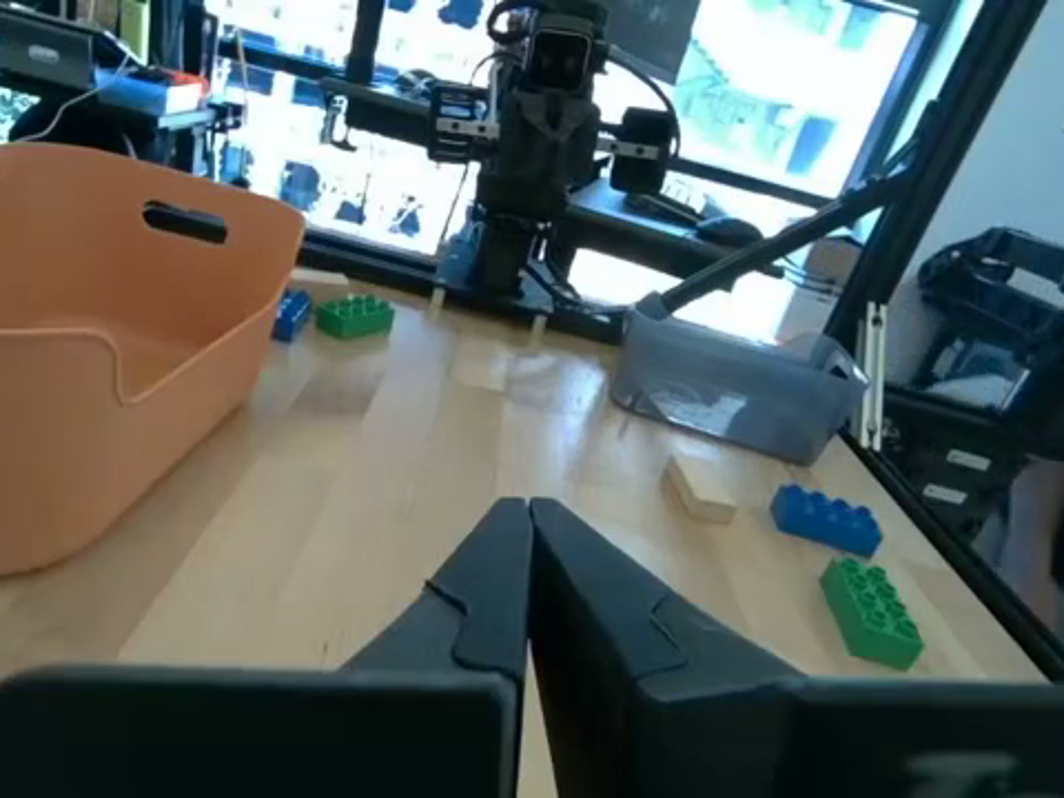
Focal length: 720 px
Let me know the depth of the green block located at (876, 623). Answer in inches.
14.9

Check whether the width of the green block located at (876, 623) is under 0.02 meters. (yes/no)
No.

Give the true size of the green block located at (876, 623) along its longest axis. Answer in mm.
65

